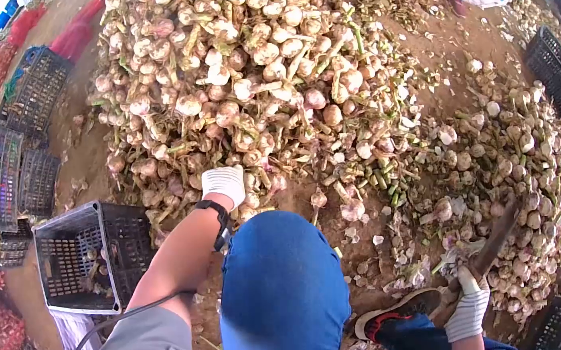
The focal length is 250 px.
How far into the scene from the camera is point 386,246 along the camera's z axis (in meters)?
0.603

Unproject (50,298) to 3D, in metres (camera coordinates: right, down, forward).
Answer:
(-0.707, 0.400, 0.439)

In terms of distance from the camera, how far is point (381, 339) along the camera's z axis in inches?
18.13

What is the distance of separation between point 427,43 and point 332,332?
93.3 centimetres

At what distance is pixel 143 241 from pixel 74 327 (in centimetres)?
39.6

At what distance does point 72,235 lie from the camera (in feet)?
2.132

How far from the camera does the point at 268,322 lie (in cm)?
22.1

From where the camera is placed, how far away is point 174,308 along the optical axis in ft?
0.757

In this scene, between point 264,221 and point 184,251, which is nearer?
point 264,221

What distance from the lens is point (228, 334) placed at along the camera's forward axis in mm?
255

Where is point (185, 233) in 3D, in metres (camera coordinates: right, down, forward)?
(-0.138, 0.086, 0.334)

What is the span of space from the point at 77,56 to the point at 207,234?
4.172ft

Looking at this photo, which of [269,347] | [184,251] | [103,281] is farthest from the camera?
[103,281]

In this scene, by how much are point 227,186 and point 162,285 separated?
10.53 inches

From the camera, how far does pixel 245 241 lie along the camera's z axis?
9.80 inches

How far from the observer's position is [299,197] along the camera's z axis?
67.4 cm

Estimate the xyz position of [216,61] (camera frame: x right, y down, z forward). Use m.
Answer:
(-0.145, -0.270, 0.526)

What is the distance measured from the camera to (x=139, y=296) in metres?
0.232

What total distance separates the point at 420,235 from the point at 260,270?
1.839ft

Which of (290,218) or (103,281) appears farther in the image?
(103,281)

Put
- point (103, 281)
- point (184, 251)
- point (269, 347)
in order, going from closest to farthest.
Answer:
point (269, 347) → point (184, 251) → point (103, 281)

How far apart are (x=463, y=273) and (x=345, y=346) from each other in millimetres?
409
